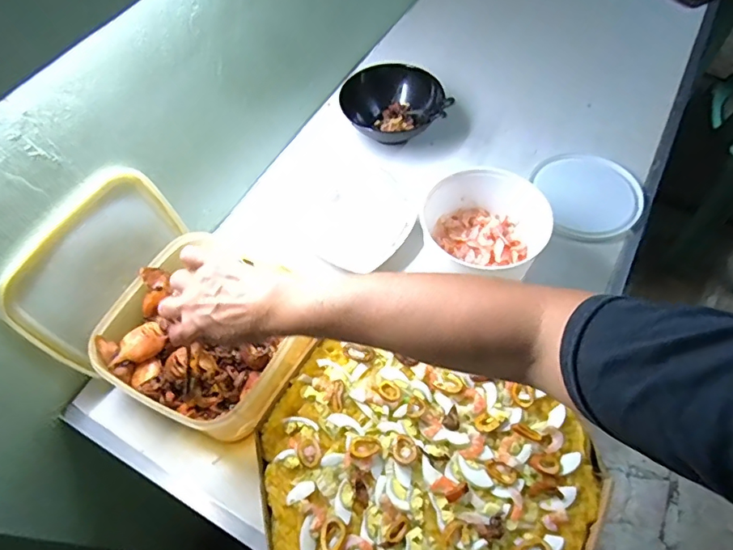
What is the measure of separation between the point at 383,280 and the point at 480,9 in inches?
47.40

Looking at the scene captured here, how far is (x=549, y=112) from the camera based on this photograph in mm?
1469

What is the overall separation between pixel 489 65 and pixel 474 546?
1.314m

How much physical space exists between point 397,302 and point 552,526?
30.4 centimetres

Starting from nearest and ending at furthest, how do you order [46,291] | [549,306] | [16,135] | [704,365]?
[704,365]
[549,306]
[16,135]
[46,291]

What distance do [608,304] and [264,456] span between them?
0.403 metres

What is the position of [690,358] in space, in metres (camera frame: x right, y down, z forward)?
(0.159, 0.041, 0.243)

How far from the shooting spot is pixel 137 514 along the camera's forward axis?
751 millimetres

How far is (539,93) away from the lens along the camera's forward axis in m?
1.427

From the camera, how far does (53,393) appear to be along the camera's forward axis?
58.8 centimetres

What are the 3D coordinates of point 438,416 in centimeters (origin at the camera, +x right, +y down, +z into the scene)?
(8.0, 15.8, 55.2)

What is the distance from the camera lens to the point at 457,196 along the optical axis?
2.372ft

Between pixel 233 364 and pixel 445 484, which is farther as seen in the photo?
pixel 233 364

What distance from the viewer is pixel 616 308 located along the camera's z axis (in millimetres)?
294

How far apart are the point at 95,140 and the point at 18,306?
0.187 m

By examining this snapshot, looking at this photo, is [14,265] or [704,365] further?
[14,265]

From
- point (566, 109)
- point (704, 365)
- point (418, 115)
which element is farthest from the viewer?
point (566, 109)

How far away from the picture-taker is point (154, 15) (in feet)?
1.721

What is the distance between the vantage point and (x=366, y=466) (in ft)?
1.716

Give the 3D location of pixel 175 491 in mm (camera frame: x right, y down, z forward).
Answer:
(-217, 247, 566)

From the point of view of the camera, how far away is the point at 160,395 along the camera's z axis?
0.573m

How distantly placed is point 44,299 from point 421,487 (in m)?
0.442
